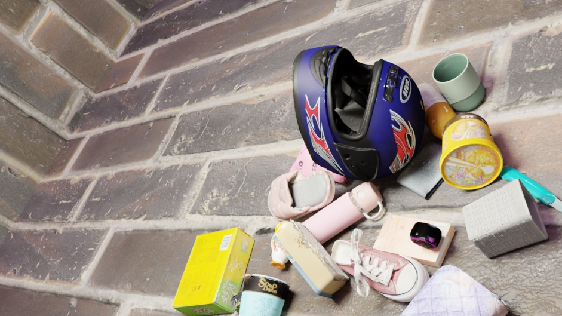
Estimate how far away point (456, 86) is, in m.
1.158
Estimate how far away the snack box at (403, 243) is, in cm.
109.4
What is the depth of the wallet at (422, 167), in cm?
117.6
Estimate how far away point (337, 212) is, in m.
1.188
